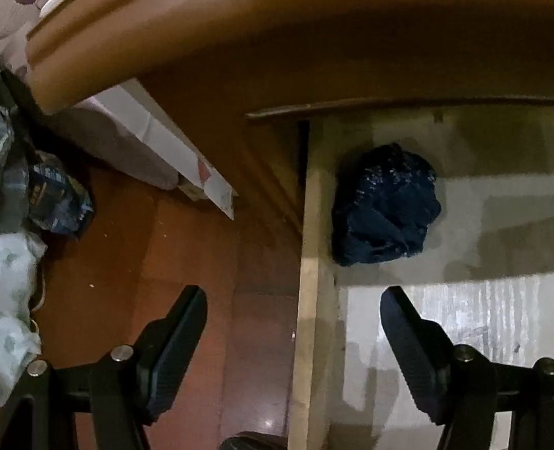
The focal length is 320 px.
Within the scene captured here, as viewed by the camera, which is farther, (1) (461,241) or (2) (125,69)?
(1) (461,241)

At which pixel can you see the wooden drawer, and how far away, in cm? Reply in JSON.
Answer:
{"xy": [308, 311], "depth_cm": 15.6}

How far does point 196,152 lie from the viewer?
209mm

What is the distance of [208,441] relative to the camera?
0.451 metres

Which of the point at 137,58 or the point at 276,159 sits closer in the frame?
the point at 137,58

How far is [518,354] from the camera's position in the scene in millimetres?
156

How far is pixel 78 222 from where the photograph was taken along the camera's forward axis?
2.395ft

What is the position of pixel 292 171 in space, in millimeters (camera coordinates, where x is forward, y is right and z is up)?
(189, 9, 33)

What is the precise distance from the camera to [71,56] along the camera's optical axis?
0.062 m

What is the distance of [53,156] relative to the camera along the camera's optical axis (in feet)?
2.330

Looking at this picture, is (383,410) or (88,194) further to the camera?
(88,194)

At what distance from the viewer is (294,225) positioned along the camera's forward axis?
0.227 meters

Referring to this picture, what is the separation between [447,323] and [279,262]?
14.43 inches

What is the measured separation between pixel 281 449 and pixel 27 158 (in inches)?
31.33

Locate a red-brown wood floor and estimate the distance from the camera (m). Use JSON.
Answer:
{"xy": [175, 260], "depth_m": 0.607}

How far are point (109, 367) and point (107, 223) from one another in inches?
30.19

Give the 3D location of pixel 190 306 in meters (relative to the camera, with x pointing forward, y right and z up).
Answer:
(0.100, -0.029, -0.027)

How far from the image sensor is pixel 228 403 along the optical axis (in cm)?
46.6

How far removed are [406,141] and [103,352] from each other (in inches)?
27.38
